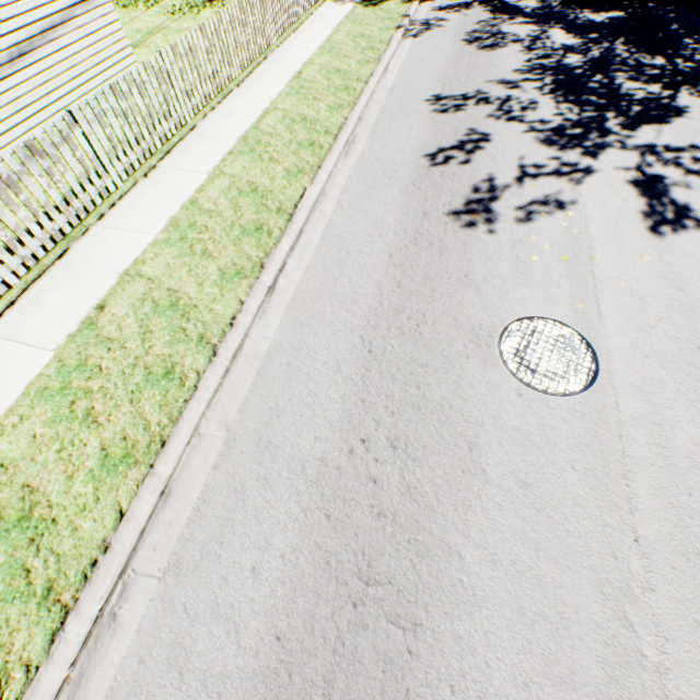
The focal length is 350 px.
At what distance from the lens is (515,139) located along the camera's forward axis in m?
7.04

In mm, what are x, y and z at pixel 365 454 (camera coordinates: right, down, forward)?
(164, 1078, 3611)

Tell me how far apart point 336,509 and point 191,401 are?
1950 millimetres

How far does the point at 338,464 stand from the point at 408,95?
28.7 feet

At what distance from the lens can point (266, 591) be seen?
2.99 meters

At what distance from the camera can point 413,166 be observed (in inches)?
259

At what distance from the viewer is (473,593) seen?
2938 mm

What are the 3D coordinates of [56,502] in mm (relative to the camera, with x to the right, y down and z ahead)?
(-2789, 1449, 3324)

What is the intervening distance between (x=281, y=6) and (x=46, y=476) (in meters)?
13.4

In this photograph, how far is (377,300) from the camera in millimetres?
4773

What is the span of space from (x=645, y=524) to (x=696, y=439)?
118 centimetres

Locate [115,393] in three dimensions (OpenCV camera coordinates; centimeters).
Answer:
(-265, 49, 396)

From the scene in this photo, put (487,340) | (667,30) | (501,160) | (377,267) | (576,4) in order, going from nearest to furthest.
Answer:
(487,340), (377,267), (501,160), (667,30), (576,4)

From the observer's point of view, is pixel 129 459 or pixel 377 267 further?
pixel 377 267

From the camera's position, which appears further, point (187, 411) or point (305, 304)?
point (305, 304)

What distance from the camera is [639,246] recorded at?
5.22m

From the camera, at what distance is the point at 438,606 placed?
289 cm

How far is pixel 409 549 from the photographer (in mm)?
3127

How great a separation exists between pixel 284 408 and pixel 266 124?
6576 millimetres

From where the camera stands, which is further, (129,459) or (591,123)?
(591,123)

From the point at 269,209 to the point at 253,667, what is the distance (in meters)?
5.72

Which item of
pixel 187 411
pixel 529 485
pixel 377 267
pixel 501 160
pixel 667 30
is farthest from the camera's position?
pixel 667 30

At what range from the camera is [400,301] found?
15.6 feet
